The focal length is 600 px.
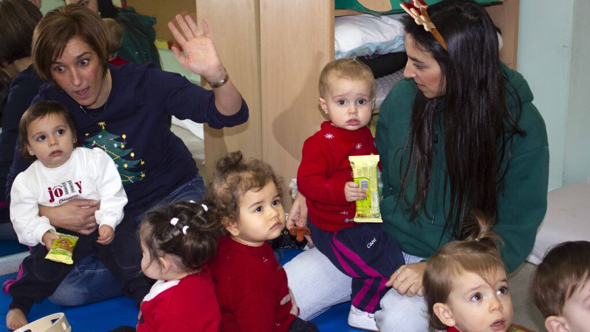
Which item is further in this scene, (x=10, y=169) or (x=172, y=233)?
(x=10, y=169)

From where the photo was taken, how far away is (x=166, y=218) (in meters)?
1.69

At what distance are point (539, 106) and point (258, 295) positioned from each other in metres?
2.25

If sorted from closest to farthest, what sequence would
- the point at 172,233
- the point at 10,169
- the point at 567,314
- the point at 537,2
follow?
1. the point at 567,314
2. the point at 172,233
3. the point at 10,169
4. the point at 537,2

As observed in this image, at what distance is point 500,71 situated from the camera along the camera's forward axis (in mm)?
1731

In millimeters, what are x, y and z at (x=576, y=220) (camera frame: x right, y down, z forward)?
(1309, 253, 2789)

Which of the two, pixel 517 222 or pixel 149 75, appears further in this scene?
pixel 149 75

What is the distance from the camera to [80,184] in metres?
2.21

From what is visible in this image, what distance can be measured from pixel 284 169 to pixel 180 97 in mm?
850

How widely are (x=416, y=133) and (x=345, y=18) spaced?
0.97 metres

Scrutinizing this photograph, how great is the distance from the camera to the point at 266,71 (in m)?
2.84

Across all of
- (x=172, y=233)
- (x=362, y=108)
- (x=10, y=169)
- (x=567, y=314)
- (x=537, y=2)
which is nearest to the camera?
(x=567, y=314)

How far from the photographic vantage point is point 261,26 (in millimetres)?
2801

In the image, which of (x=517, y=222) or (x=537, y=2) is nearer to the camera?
(x=517, y=222)

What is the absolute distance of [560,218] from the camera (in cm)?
282

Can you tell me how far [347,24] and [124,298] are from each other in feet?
4.88

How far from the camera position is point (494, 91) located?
173cm

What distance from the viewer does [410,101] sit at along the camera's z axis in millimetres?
2035

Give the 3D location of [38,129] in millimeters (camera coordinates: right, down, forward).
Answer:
(-883, -124, 2068)

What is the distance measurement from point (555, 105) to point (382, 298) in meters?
1.78

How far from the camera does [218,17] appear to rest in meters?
2.89

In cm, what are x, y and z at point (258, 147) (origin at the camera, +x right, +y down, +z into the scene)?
(-18, -9, 304)

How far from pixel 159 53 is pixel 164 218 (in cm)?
109
